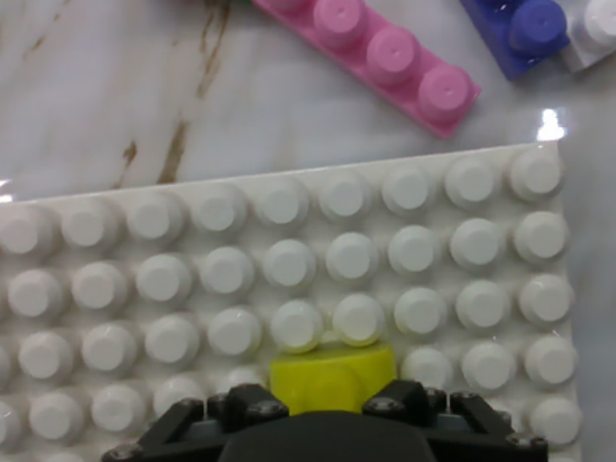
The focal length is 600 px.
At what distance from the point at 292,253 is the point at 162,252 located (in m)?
0.066

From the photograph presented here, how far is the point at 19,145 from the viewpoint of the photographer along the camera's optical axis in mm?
341

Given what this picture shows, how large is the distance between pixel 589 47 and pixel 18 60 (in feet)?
0.989

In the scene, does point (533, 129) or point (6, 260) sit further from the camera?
point (533, 129)

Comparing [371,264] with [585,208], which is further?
[585,208]

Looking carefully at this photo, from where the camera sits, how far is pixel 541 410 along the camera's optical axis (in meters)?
0.301

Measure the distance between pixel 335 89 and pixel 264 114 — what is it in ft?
0.136

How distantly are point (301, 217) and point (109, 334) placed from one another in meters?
0.111

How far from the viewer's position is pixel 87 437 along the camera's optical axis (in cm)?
32.0

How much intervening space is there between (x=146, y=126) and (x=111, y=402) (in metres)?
0.146

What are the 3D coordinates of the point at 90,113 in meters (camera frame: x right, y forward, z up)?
(-0.119, 0.338, 0.065)

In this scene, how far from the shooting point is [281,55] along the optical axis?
331 mm

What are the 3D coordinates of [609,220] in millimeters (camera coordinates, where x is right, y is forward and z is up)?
(169, 332, 6)

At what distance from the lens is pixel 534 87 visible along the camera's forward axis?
1.072ft

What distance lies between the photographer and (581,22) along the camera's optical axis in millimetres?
293

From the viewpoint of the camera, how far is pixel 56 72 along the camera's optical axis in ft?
1.106

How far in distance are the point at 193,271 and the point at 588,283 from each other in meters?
0.217

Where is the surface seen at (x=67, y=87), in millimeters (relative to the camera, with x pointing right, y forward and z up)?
(-131, 338, 78)

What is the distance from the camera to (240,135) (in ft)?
1.102

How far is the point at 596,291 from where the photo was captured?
0.336 metres

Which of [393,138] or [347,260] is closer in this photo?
[347,260]
